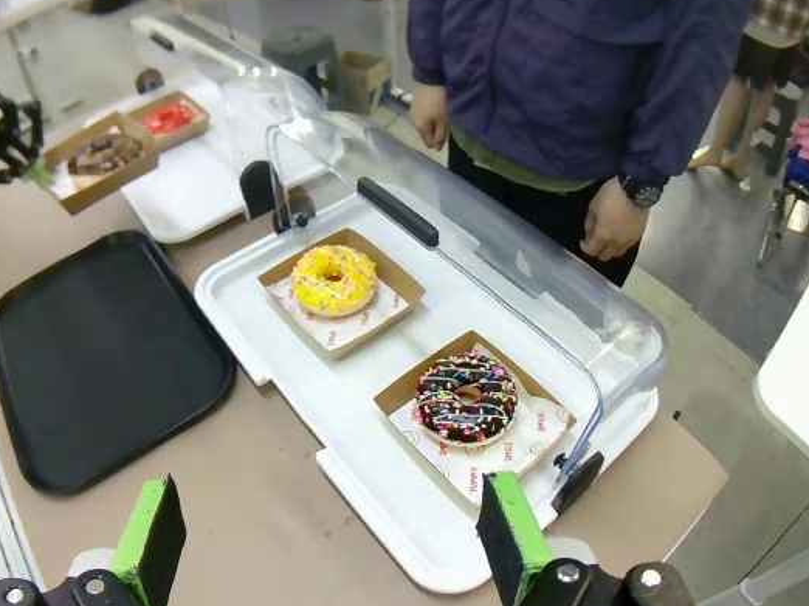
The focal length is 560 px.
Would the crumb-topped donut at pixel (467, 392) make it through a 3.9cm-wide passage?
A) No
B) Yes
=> A
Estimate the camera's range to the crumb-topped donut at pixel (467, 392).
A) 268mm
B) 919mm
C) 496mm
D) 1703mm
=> C
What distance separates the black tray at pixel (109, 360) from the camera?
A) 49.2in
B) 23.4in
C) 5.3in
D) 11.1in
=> B
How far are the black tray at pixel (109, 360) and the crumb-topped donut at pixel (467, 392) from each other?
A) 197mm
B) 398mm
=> B
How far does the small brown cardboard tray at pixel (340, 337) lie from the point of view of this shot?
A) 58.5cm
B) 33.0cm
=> A
